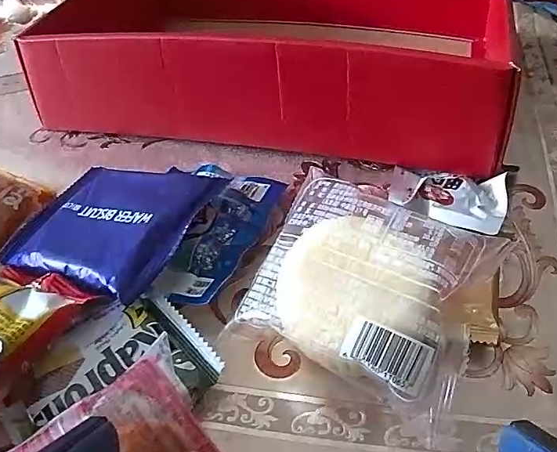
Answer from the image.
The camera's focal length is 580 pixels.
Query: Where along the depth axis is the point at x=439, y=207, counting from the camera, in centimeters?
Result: 26.1 cm or so.
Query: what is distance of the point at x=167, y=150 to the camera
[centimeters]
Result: I'd estimate 33.9 cm.
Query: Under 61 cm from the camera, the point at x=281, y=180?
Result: yes
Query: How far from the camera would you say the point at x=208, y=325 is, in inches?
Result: Somewhere near 9.7 in.
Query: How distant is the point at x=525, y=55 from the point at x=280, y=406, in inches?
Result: Roughly 13.0 in.
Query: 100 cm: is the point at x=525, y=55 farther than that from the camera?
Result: no
